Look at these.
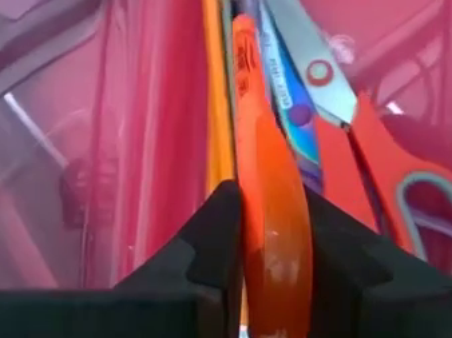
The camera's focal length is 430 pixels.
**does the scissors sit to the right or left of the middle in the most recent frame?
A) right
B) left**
A) right

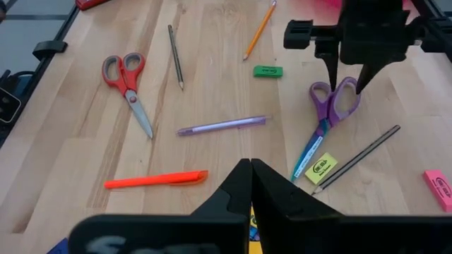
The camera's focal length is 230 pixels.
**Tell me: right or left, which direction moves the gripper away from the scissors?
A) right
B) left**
A) right

